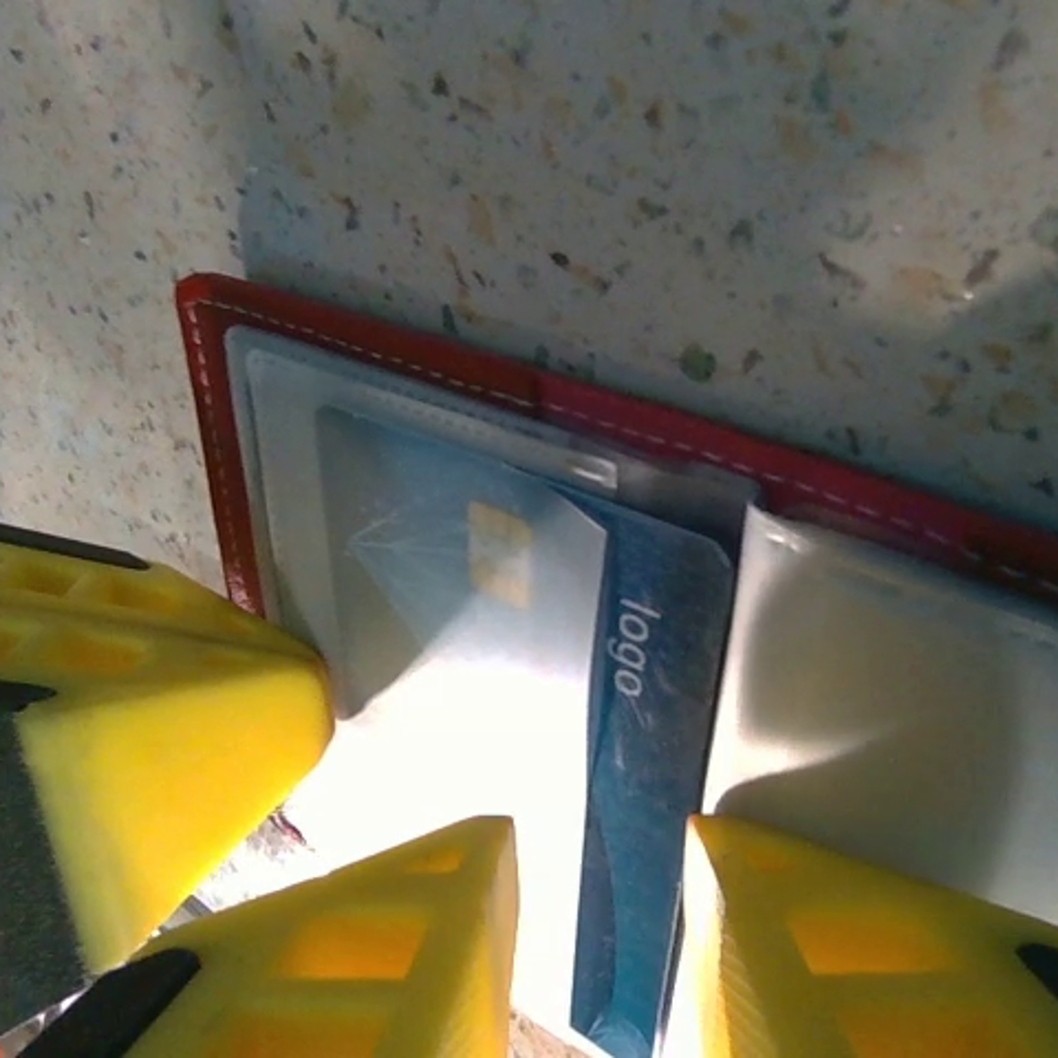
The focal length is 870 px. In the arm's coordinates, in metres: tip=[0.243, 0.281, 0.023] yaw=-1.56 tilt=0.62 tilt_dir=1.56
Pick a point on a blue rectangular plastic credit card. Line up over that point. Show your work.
Blue rectangular plastic credit card: pixel (646, 662)
Spot straight below the gripper: (642, 811)
Offset right in the picture: about 0.000 m
Offset up in the picture: about 0.021 m
Picture right, in the arm's axes = (cos(yaw), sin(yaw)) = (cos(-1.56), sin(-1.56)) = (0.011, -1.000)
Picture up, in the arm's axes = (-sin(yaw), cos(yaw)) = (1.000, 0.011)
Move = offset right * picture right + offset up * picture up = 0.000 * (0.011, -1.000) + 0.021 * (1.000, 0.011) = (0.021, 0.000) m
Target = tip + move = (0.243, 0.281) + (0.021, 0.000) = (0.264, 0.281) m
Distance to move = sqrt(0.021^2 + 0.000^2) = 0.021 m
Already lined up (within 0.02 m)? 0.021 >= 0.02, so no
